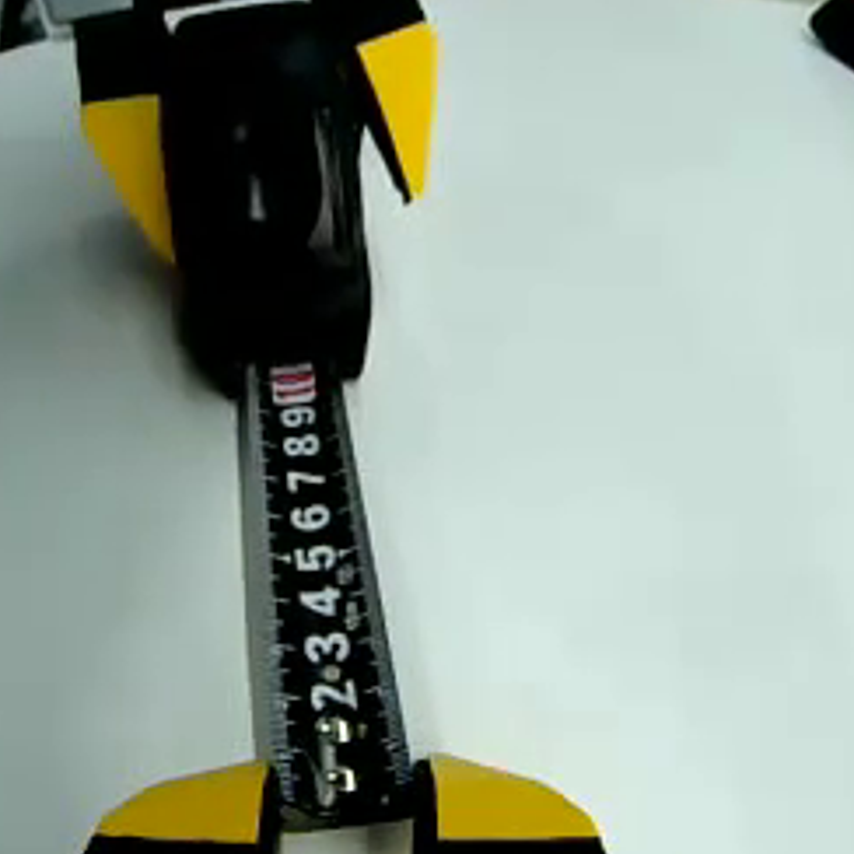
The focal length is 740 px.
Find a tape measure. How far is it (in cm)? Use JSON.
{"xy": [334, 747], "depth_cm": 11.8}
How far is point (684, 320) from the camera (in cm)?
20.8
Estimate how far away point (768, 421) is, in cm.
17.9
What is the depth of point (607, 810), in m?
0.120
